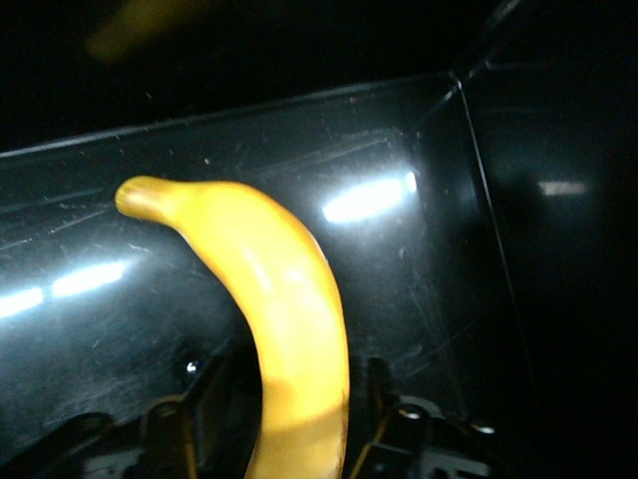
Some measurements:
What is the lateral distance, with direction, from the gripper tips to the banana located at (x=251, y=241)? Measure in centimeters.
I'd say 1.5 centimeters left.

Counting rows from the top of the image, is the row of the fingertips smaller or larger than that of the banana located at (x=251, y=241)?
The row number is larger for the fingertips.

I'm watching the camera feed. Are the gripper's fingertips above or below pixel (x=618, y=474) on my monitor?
In the shot, the gripper's fingertips are above pixel (x=618, y=474).

